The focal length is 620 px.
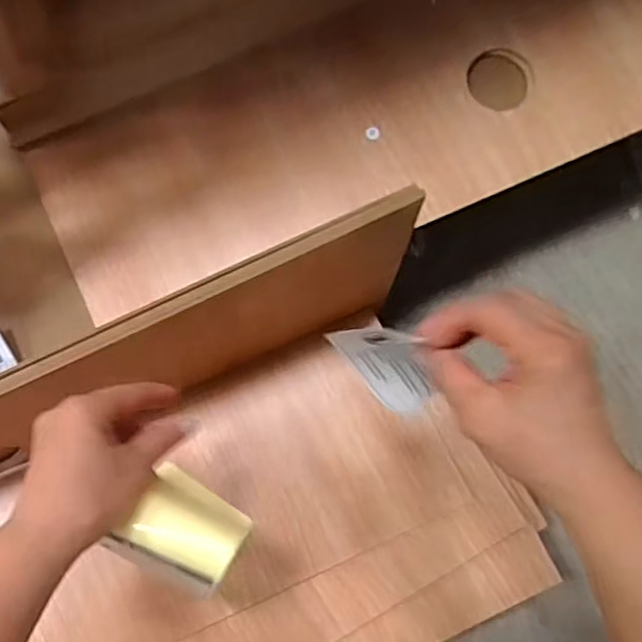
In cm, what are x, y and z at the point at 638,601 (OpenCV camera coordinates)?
(14.9, 13.5, 30.1)

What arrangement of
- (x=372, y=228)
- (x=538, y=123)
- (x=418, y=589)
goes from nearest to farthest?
1. (x=372, y=228)
2. (x=418, y=589)
3. (x=538, y=123)

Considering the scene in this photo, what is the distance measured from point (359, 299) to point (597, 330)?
10.46 inches

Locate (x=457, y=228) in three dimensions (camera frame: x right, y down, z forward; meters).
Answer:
(0.120, -0.079, 0.627)

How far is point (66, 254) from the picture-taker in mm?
465

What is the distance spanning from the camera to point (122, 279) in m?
0.464

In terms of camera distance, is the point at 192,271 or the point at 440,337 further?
the point at 192,271

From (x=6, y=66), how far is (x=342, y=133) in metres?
0.247

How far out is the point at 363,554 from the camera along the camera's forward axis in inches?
19.65

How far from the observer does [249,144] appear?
0.510m

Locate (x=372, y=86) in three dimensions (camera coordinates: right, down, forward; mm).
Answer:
(34, -178, 545)

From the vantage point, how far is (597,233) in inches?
26.22

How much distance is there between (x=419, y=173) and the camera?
52.2 cm

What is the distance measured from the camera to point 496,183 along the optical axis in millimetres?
525

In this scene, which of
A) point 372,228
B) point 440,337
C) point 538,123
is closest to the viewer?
point 440,337

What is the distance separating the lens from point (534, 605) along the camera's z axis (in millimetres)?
552

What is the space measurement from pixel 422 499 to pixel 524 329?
0.803 feet

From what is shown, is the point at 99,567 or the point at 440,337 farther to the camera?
the point at 99,567

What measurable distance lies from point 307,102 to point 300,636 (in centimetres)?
42.5

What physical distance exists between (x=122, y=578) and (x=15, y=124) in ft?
1.173

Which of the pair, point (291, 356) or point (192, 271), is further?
point (291, 356)

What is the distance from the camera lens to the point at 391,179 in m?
0.517

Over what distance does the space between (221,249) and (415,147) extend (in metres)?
0.171
